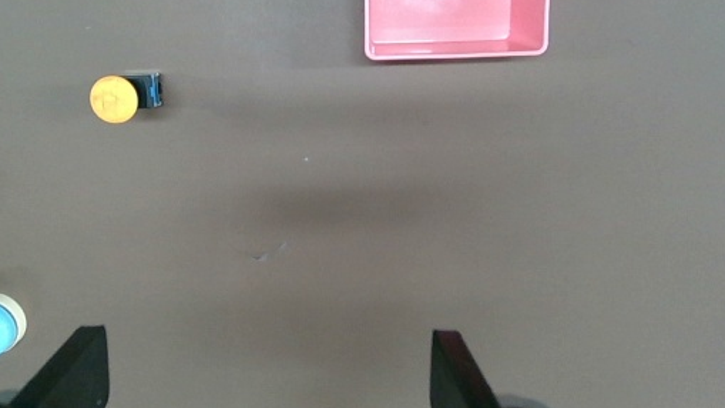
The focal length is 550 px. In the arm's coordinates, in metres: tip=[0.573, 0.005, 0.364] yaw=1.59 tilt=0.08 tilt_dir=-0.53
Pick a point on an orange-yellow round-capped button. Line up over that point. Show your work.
Orange-yellow round-capped button: at (113, 97)
Going straight down, the gripper lands at: (312, 134)
Offset right in the picture ~ -0.158 m
Offset up in the picture ~ 0.045 m
Picture right, in the arm's axes = (cos(yaw), sin(yaw)) = (cos(1.59), sin(1.59)) = (-0.019, 1.000)
Picture up, in the arm's axes = (-sin(yaw), cos(yaw)) = (-1.000, -0.019)
Move = offset right * picture right + offset up * picture up = -0.158 * (-0.019, 1.000) + 0.045 * (-1.000, -0.019) = (-0.042, -0.159) m
Goal = tip + move = (0.573, 0.005) + (-0.042, -0.159) = (0.531, -0.154) m
Length of the move = sqrt((-0.042)**2 + (-0.159)**2) = 0.164 m
Already lined up (within 0.02 m)? 0.164 >= 0.02, so no
